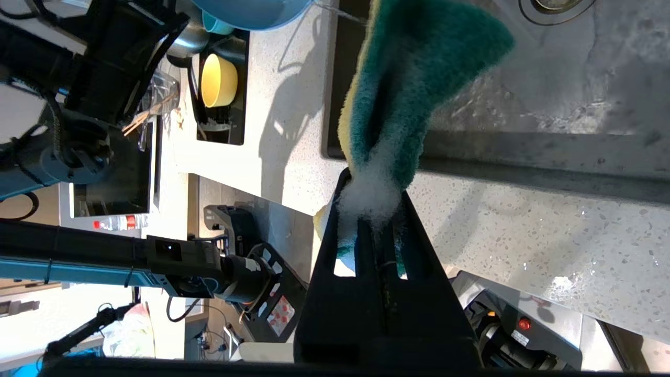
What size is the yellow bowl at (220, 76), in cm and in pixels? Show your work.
Actual span ≈ 10.8 cm
Edge pixels: (217, 106), (222, 58)
Span in pixels = √((222 − 217)² + (106 − 58)²) = 48 px
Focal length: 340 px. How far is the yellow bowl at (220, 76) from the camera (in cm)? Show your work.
Distance = focal length × actual span / span in pixels = 340 × 10.8 / 48 = 76.5 cm
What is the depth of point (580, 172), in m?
0.459
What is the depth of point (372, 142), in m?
0.104
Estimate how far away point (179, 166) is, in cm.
117.2
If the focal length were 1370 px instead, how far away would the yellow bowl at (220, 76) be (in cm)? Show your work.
Distance = focal length × actual span / span in pixels = 1370 × 10.8 / 48 = 308.3 cm
